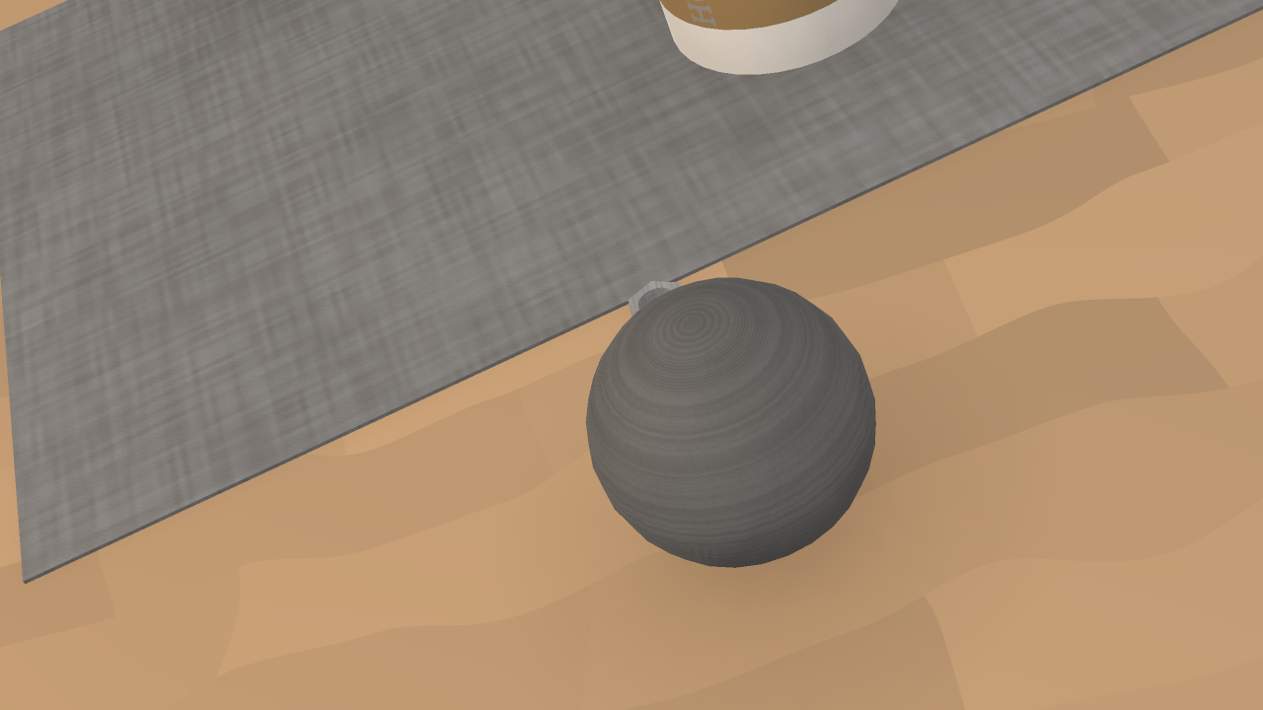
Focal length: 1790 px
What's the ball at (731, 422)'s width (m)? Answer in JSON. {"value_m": 0.055}
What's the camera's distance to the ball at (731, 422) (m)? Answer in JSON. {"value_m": 0.323}
